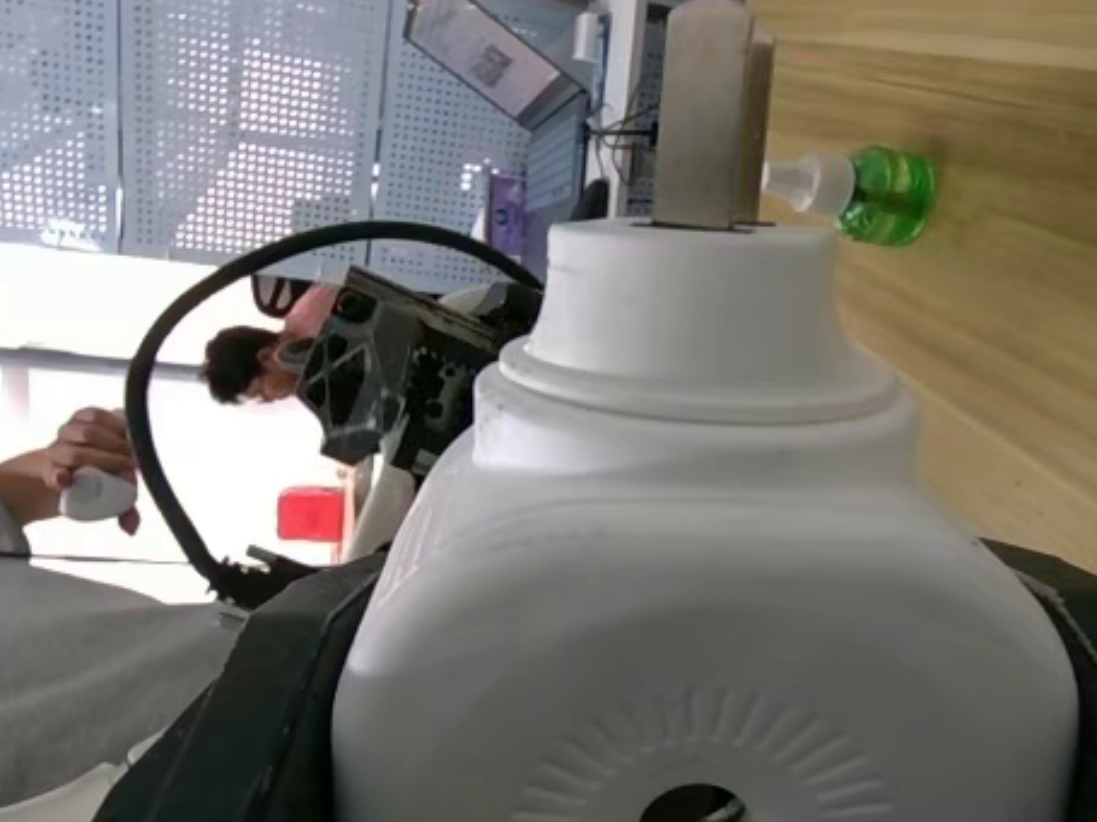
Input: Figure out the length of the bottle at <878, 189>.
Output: Roughly 0.071m at its longest.
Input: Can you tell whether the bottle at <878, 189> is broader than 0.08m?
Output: Nope
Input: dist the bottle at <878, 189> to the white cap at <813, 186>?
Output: Just about 0.033m.
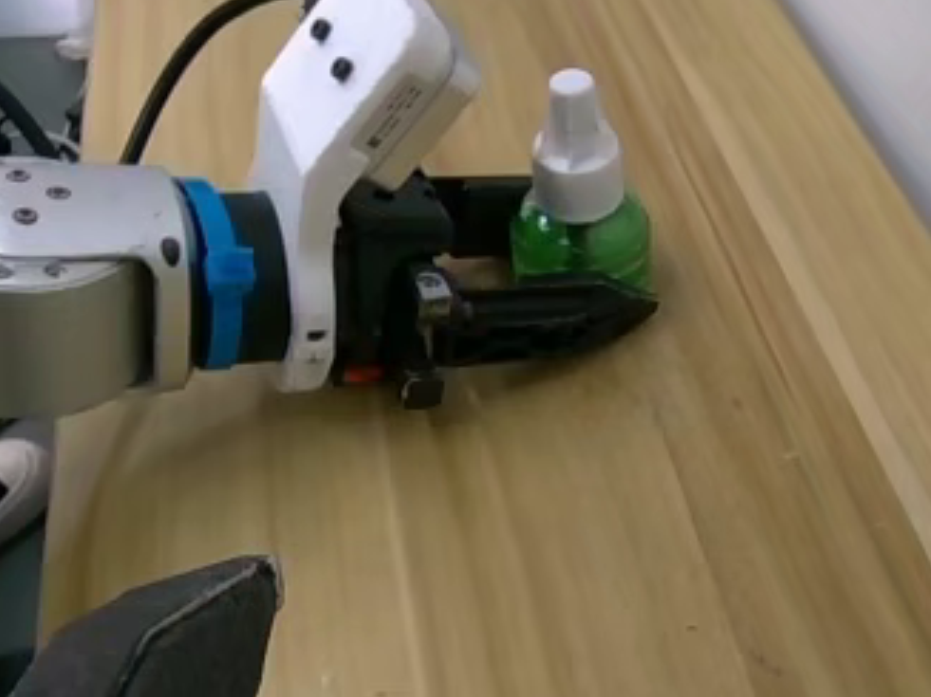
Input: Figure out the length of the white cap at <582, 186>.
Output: Roughly 0.045m at its longest.
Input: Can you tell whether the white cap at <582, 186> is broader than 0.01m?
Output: Yep
